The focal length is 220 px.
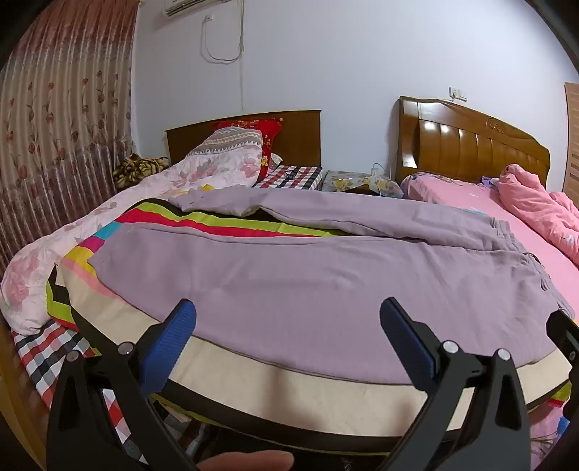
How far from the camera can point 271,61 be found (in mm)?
1329

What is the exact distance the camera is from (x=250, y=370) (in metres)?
0.171

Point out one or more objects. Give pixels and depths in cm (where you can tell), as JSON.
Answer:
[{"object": "striped blanket", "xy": [224, 221], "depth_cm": 44.7}, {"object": "floral quilt", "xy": [108, 217]}]

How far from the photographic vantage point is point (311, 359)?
0.182m

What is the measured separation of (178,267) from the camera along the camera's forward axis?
302mm

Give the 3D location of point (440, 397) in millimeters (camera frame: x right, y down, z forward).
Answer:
(42, 43, 38)

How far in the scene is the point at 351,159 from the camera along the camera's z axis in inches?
62.52

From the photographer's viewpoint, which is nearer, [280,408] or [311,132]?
[280,408]

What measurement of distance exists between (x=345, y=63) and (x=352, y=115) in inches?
16.55

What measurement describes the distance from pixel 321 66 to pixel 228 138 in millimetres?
881

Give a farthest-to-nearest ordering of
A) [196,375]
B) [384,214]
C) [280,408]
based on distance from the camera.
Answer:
1. [384,214]
2. [196,375]
3. [280,408]

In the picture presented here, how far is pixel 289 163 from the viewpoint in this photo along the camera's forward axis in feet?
5.517

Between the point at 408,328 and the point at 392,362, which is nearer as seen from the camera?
the point at 408,328

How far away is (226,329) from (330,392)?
0.122m

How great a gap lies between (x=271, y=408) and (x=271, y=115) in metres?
1.759

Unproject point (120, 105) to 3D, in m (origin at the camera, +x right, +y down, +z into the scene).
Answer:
(-1.665, -1.305, 1.445)

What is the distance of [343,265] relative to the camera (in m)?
0.299

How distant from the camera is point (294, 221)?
41.5cm
